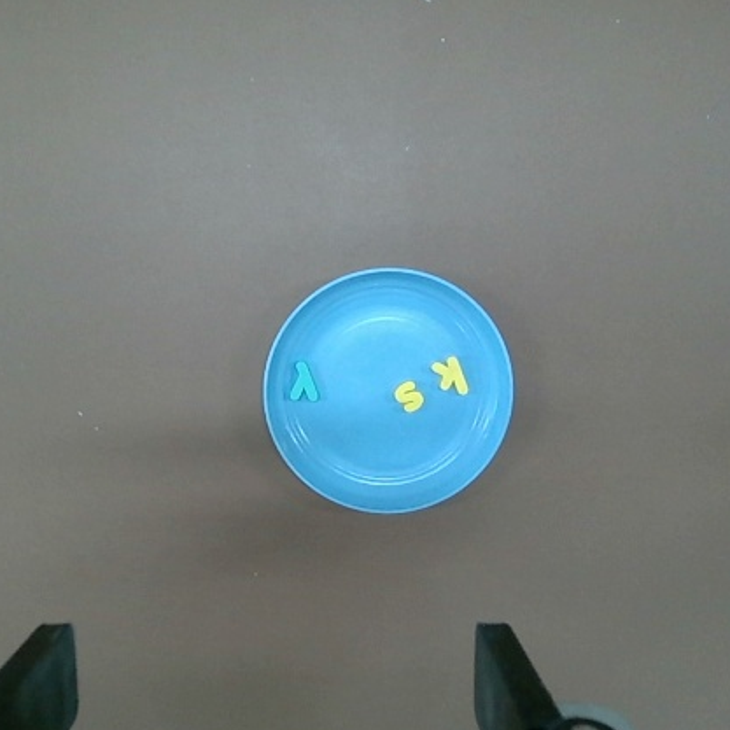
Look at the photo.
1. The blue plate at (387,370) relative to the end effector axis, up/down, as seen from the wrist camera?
Seen from the wrist camera, the blue plate at (387,370) sits off the gripper axis vertically, at 3.8 cm up.
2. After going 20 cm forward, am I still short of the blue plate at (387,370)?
Yep
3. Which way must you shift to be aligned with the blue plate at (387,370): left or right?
Horizontally, the blue plate at (387,370) is offset from the gripper to the right.
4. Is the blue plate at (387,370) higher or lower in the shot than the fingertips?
The blue plate at (387,370) is higher in the shot.
